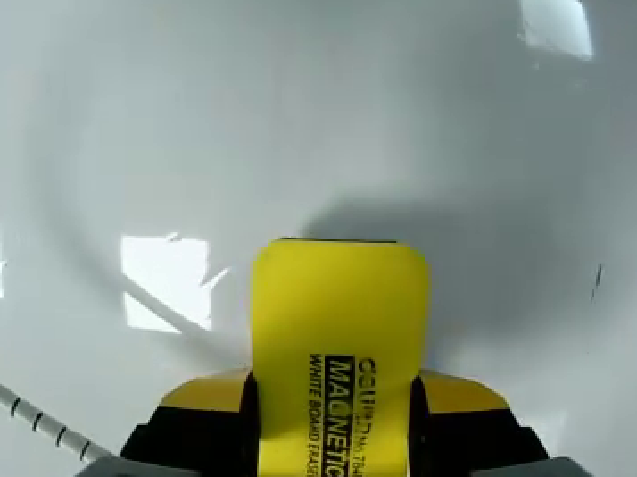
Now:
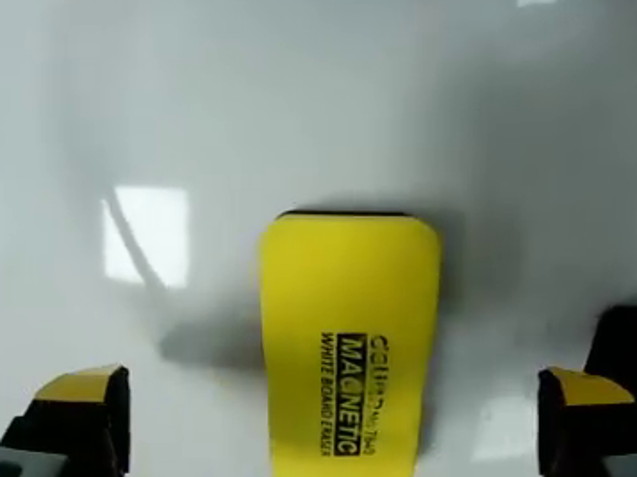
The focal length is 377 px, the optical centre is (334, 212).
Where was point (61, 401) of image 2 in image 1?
on the gripper
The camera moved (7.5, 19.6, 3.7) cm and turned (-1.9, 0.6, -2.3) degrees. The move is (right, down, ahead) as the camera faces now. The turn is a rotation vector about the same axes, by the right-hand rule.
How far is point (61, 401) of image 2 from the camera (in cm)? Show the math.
Same point in image 1: it moves with the camera, so can't triangulate
Depth: about 6.2 cm
